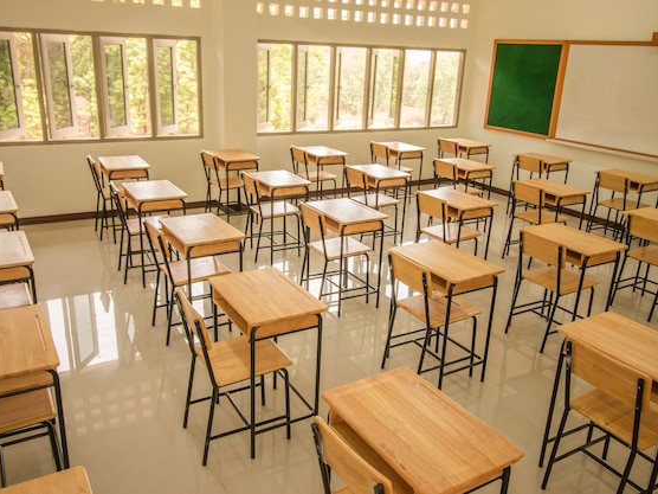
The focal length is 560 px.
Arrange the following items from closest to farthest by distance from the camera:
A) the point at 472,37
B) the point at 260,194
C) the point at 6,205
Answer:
the point at 6,205
the point at 260,194
the point at 472,37

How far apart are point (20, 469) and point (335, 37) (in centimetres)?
694

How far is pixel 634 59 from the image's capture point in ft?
23.4

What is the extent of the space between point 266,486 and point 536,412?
1809 mm

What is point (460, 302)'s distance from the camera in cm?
396

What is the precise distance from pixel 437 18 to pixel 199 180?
182 inches

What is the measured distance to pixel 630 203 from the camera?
6.76 metres

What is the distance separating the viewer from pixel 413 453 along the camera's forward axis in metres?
2.01

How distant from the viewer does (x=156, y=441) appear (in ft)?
10.4

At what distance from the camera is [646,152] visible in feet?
23.5

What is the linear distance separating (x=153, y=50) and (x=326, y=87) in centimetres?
256

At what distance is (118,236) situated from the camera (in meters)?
6.55

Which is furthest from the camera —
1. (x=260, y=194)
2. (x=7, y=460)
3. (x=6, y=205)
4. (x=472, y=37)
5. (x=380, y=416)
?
(x=472, y=37)

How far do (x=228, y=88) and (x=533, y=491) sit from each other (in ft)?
19.3

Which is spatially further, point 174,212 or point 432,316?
point 174,212

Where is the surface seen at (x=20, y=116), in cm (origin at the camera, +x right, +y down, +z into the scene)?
(-353, -149, 646)

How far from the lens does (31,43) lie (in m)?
6.34

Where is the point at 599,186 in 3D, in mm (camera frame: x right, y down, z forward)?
(3404, -760, 7101)

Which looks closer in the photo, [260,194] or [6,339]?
[6,339]

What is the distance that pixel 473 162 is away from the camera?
7.61m

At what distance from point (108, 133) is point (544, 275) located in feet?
17.5

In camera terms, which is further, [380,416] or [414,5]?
[414,5]

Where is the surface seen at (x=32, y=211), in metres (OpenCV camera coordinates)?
(-3.55, -0.43, 6.76)
